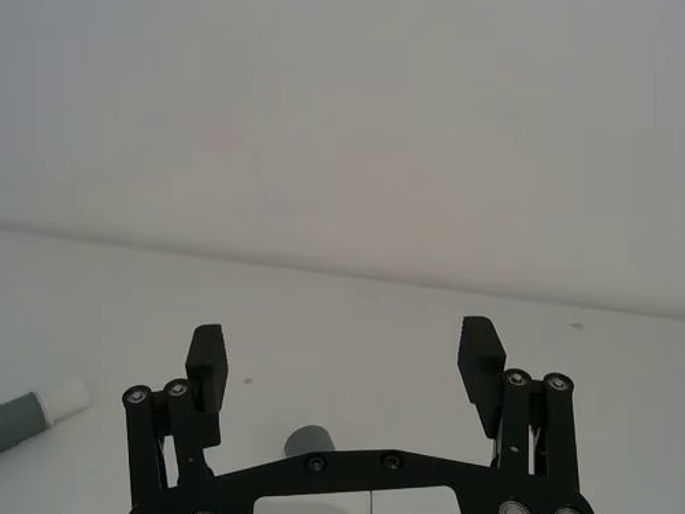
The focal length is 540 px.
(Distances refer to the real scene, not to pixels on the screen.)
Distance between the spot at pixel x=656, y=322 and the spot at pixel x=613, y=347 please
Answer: About 6.3 cm apart.
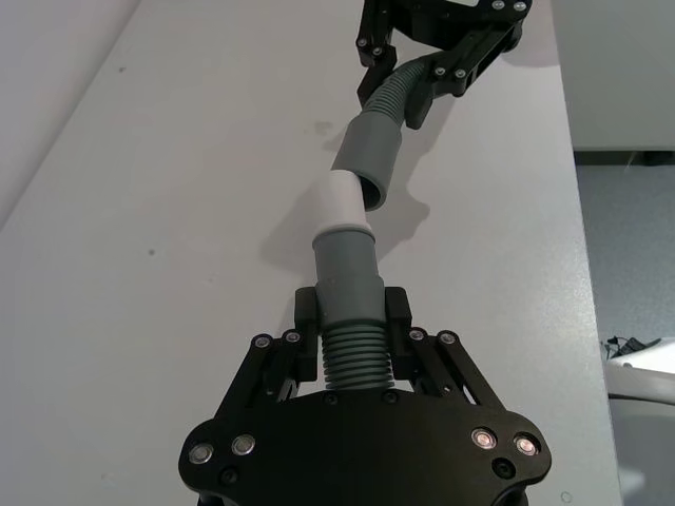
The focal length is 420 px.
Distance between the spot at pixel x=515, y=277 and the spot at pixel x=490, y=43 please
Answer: About 15.0 cm apart.
